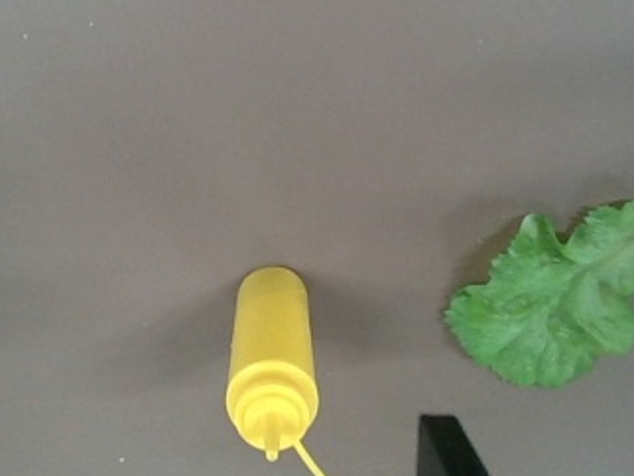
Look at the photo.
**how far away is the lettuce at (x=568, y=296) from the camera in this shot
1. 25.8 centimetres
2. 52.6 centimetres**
2. 52.6 centimetres

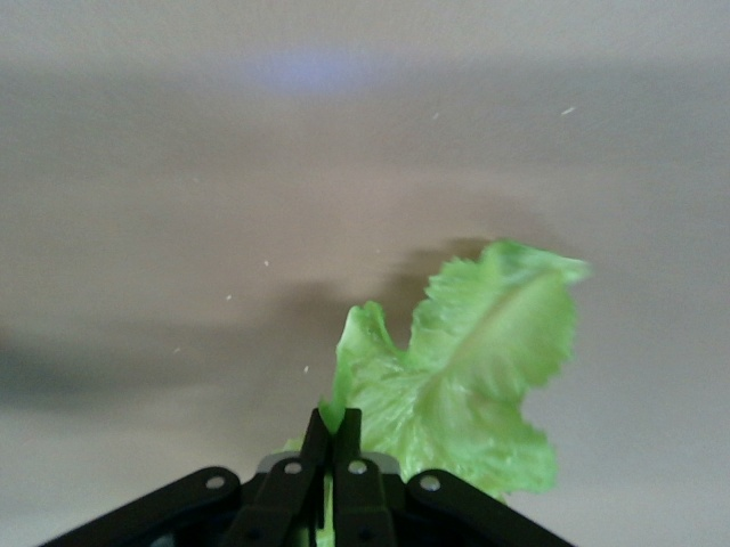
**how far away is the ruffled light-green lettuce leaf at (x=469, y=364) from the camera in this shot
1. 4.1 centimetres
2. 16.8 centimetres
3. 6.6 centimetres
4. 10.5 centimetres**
2. 16.8 centimetres

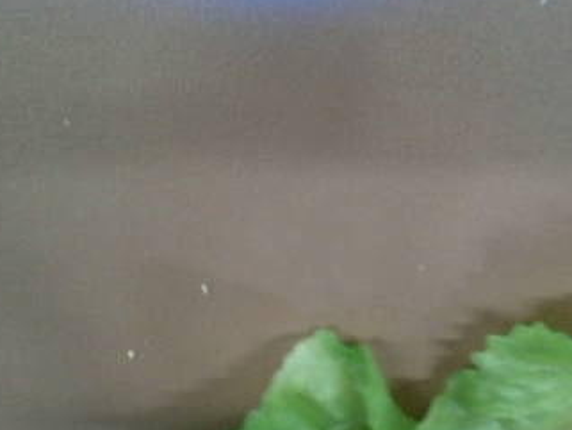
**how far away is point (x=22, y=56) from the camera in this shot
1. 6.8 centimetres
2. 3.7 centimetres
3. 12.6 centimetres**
3. 12.6 centimetres

